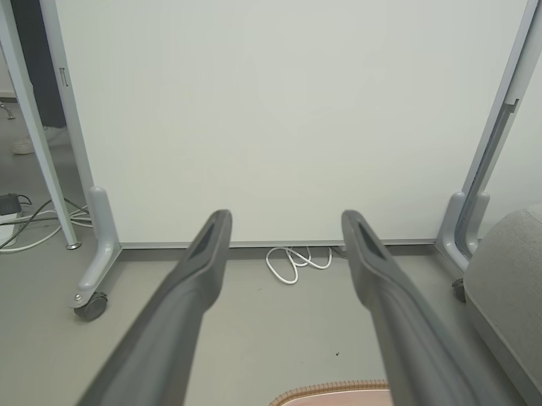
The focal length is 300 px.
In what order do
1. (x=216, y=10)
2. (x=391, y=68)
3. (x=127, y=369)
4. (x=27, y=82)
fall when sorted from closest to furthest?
(x=127, y=369) → (x=216, y=10) → (x=391, y=68) → (x=27, y=82)

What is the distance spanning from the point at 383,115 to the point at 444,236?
438 mm

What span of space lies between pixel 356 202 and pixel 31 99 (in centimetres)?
84.9

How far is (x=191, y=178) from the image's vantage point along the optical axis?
0.726 metres

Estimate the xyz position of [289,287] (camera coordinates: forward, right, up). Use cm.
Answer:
(78.0, 5.2, -22.5)

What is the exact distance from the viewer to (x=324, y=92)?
634 mm

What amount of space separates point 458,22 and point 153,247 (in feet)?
2.986

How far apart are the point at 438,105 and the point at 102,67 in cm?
73.5

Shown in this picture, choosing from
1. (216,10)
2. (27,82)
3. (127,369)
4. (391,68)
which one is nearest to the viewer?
(127,369)

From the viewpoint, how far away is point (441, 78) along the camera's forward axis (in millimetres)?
624

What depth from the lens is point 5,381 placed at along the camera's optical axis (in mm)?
561

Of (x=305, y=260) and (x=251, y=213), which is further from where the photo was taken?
(x=305, y=260)

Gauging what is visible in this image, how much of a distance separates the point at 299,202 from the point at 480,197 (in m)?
0.522

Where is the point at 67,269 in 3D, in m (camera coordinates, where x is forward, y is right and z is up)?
(0.830, -0.549, -0.181)

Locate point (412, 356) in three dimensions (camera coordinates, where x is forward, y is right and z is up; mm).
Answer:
(56, 28, -31)

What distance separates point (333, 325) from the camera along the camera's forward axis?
0.678m

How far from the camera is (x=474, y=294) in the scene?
581 mm

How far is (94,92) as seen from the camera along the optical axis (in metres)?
0.625

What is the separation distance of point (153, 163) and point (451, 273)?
87.0 cm

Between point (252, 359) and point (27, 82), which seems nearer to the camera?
point (252, 359)

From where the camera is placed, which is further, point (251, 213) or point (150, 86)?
point (251, 213)

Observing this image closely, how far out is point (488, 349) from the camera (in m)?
0.609

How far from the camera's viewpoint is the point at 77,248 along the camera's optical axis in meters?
0.913
